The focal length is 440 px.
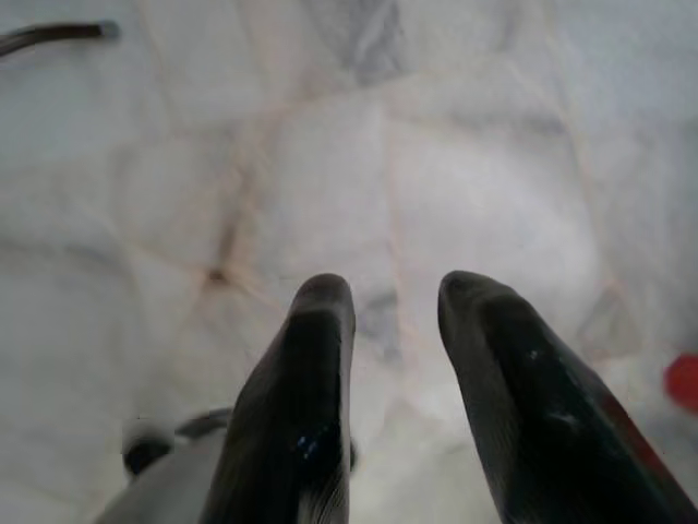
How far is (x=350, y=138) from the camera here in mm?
661

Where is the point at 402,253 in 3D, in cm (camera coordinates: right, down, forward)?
(8.0, -0.5, 65.2)

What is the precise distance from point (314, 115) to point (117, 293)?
0.410m

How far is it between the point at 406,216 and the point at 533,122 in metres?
0.234

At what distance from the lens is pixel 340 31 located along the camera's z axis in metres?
0.668

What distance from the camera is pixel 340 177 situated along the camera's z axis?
2.165 feet

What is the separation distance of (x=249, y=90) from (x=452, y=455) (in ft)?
2.060

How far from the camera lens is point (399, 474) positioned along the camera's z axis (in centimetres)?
64.5

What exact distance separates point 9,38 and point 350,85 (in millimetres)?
529

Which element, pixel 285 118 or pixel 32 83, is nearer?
pixel 285 118

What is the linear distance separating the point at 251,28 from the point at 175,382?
0.555 meters

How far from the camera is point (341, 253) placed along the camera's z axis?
2.155 feet

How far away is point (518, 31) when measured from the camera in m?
0.653

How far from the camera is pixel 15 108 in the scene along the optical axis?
0.804 metres

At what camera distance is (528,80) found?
649 millimetres

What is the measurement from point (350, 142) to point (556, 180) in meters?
0.310

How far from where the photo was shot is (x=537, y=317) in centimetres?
7.9

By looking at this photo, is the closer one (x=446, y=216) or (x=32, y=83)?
(x=446, y=216)

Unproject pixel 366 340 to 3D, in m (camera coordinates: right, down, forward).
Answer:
(0.027, 0.122, 0.651)

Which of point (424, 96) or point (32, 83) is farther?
point (32, 83)

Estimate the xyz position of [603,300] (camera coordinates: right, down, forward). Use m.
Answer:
(0.373, 0.063, 0.639)
